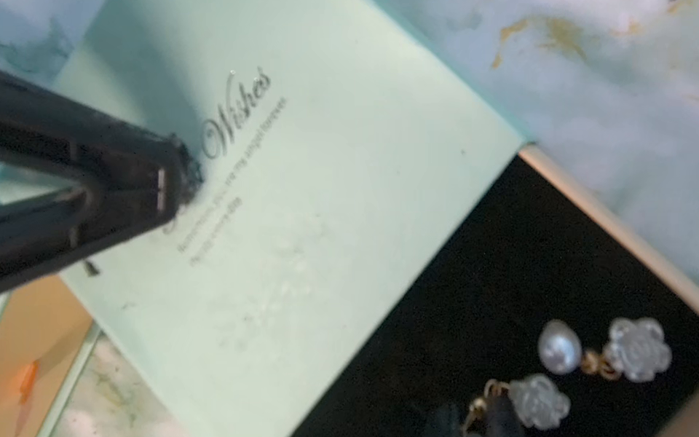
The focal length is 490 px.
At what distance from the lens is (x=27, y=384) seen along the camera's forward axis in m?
0.165

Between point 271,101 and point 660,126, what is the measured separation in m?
0.088

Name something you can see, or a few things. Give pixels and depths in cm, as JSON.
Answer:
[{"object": "jewelry box", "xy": [301, 41], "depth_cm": 9.8}]

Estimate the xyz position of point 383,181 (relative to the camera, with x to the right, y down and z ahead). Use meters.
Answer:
(0.007, -0.007, 0.095)

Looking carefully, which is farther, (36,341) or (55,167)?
(36,341)

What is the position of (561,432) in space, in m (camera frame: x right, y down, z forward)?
(0.043, 0.040, 0.097)

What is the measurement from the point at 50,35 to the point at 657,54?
0.586 feet

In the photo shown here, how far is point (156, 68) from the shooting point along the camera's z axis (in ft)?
0.376

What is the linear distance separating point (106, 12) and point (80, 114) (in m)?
0.034

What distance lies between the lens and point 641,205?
0.344 feet

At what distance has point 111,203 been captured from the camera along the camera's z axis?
0.105 meters

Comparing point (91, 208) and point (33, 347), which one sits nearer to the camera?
point (91, 208)

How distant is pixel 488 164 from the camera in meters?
0.085

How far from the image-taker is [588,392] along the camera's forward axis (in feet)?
0.307

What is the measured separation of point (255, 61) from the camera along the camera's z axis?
0.104 m

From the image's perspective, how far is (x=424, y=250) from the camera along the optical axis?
0.304ft

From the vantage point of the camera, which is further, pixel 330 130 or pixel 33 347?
pixel 33 347

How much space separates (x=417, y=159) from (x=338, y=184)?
17mm
